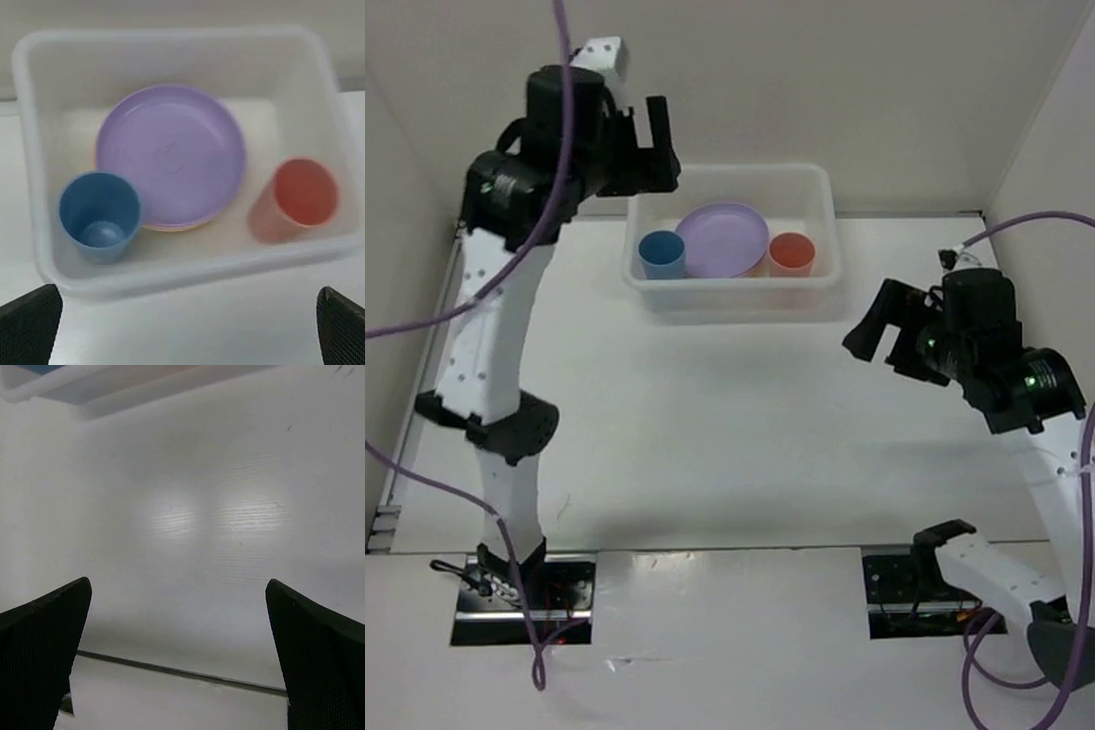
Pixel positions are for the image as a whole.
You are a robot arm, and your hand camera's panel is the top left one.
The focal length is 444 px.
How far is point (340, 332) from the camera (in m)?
0.121
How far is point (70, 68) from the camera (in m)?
0.539
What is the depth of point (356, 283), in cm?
64.1
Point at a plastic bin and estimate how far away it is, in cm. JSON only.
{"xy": [183, 37], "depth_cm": 54.1}
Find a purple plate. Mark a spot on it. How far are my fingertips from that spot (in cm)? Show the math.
Where the fingertips would meet: at (185, 291), depth ~ 14.9 cm
Purple plate: at (171, 154), depth ~ 60.5 cm
Ahead = object depth - fingertip depth = 60.5 - 14.9 = 45.6 cm
Right of the fingertips ~ -3.8 cm
Down from the fingertips ~ -13.5 cm
Distance = sqrt(ahead**2 + right**2 + down**2) = sqrt(45.6**2 + (-3.8)**2 + (-13.5)**2) = 47.7 cm
